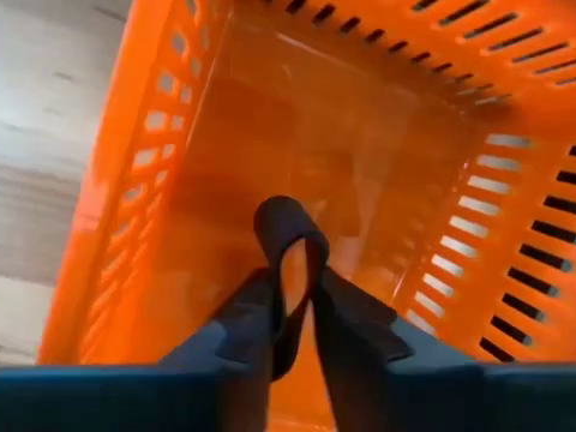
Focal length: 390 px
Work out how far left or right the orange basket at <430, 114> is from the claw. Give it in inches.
Right: 1.7 in.
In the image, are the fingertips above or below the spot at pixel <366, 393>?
Above.
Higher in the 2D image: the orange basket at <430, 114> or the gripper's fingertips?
The orange basket at <430, 114>.
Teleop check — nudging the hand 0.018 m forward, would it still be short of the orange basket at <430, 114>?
Yes.
